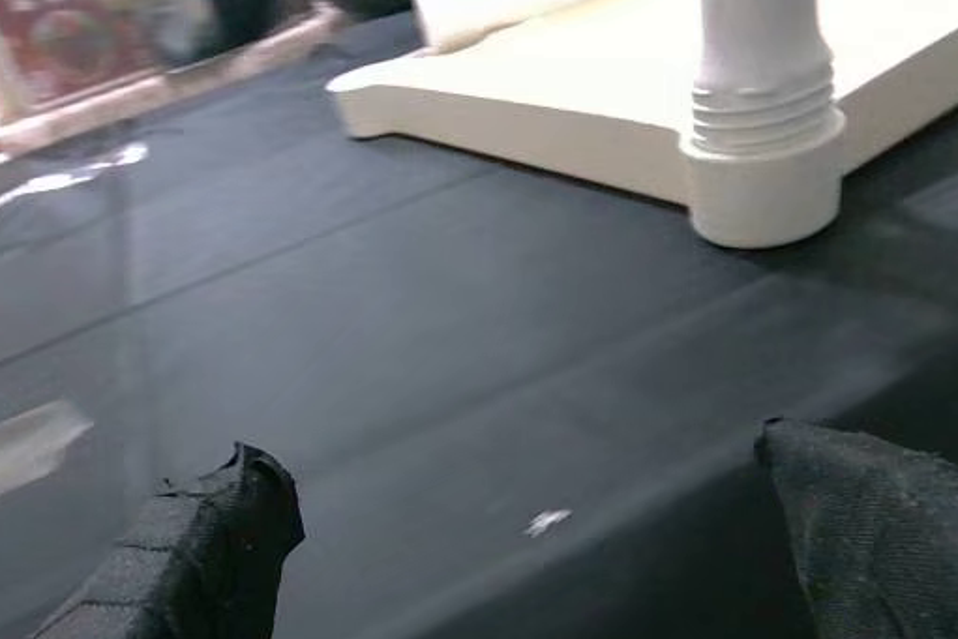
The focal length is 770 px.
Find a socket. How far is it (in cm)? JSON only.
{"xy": [765, 180], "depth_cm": 24.6}
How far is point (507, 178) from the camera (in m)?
0.386
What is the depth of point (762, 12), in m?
0.225
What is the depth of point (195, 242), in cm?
42.7
